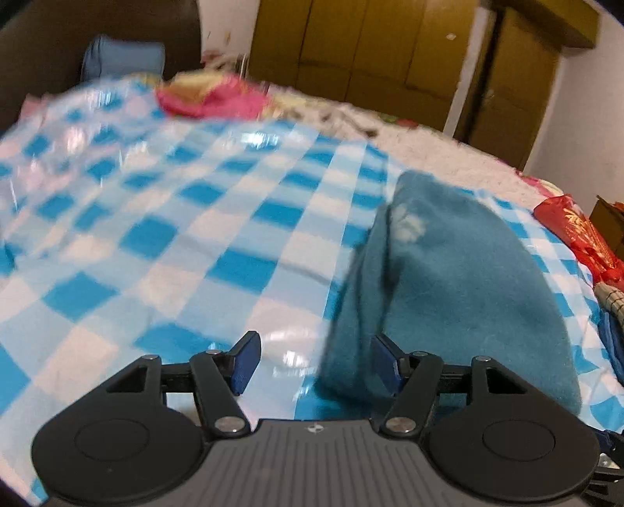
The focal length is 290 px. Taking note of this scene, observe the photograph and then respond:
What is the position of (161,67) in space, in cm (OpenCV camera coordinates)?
(-58.1, -77.4, 80.3)

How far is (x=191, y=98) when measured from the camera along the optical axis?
0.711 meters

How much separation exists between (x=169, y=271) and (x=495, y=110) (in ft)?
9.759

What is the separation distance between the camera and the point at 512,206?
577mm

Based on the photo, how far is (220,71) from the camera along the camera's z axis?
50.22 inches

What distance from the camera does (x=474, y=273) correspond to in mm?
223

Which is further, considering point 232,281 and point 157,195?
point 157,195

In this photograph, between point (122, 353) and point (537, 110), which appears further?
point (537, 110)

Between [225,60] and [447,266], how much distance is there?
5.517ft

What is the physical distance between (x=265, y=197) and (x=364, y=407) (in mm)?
296

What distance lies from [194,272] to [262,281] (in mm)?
65

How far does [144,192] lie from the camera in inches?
13.47

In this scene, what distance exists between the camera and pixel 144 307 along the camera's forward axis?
207mm

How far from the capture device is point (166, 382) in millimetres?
84

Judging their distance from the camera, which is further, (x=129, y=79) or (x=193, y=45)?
(x=193, y=45)

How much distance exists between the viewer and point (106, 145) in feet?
1.342

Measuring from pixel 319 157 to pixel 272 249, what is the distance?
303mm

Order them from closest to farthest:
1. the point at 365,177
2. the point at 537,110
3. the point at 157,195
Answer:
the point at 157,195, the point at 365,177, the point at 537,110

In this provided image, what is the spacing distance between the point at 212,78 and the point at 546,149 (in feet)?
10.098

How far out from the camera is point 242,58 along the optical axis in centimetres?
128.2

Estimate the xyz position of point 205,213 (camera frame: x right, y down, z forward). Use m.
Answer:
(-0.129, -0.067, 0.329)

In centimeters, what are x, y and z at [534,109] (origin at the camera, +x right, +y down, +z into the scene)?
(221.8, -160.1, 192.3)

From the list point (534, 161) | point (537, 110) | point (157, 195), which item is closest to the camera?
point (157, 195)
